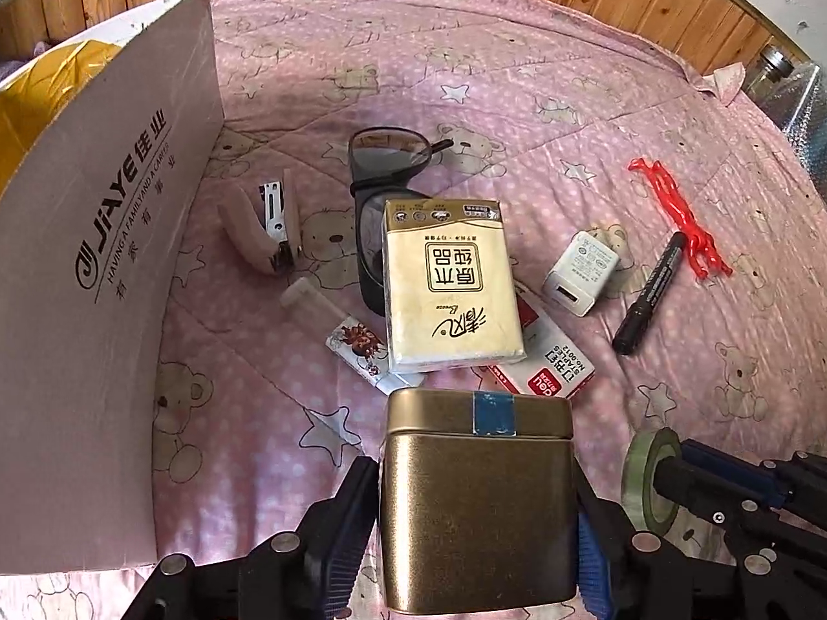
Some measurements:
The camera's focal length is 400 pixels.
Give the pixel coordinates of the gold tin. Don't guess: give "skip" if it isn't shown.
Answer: (478, 506)
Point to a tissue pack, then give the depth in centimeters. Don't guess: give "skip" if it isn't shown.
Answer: (448, 286), 16.1 cm
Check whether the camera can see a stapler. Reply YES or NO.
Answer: YES
